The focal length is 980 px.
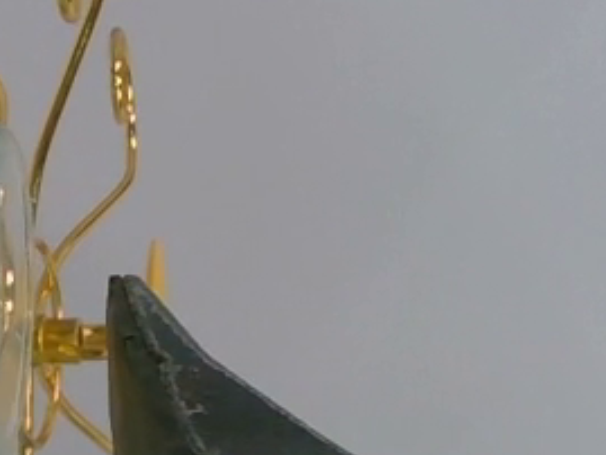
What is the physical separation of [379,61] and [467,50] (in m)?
0.059

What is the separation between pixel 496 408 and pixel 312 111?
22.3 centimetres

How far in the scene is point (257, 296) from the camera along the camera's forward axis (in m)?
0.663

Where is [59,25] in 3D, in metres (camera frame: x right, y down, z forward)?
(-0.175, -0.147, 0.687)

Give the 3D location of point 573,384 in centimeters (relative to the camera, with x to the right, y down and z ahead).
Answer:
(16.0, 9.6, 66.9)

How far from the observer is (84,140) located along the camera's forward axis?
0.672 meters

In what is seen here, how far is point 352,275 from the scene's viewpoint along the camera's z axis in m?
0.671

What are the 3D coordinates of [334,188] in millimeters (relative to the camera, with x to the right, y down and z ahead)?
(18, -27, 681)

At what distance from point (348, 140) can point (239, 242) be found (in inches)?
3.99

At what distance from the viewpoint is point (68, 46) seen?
685mm

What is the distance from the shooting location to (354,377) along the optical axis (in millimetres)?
658

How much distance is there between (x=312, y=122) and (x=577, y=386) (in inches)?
9.17

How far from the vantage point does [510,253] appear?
0.682 metres

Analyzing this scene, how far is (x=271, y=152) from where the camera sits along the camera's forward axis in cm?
68.3

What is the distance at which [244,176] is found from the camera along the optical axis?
678 mm

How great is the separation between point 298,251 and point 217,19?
175 mm

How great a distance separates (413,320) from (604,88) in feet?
0.664

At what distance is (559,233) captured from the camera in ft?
2.256
